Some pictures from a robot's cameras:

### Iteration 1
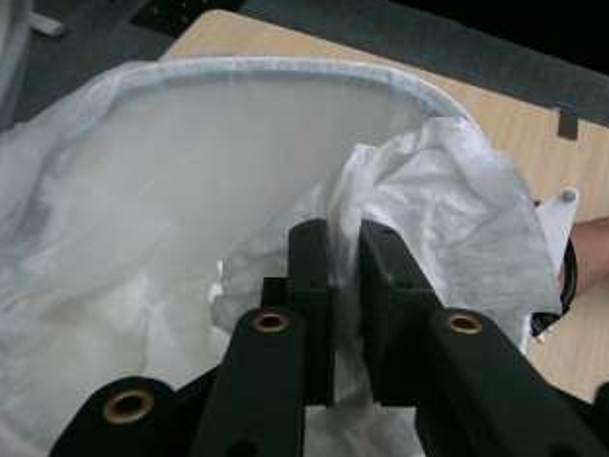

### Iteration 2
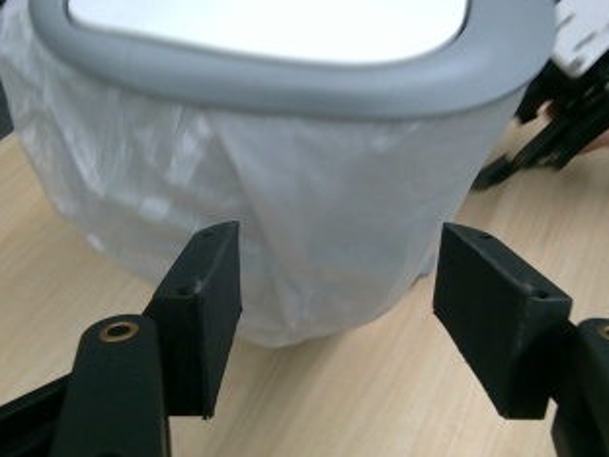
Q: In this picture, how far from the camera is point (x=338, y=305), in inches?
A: 8.1 in
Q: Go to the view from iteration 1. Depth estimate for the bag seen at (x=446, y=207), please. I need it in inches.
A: 5.0 in
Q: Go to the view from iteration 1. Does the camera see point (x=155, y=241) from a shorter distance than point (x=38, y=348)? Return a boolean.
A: False
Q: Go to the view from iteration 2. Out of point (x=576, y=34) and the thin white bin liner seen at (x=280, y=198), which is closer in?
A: The thin white bin liner seen at (x=280, y=198)
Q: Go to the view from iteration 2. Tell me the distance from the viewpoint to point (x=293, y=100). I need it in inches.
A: 5.4 in
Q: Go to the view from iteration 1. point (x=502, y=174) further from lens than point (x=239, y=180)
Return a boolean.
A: False
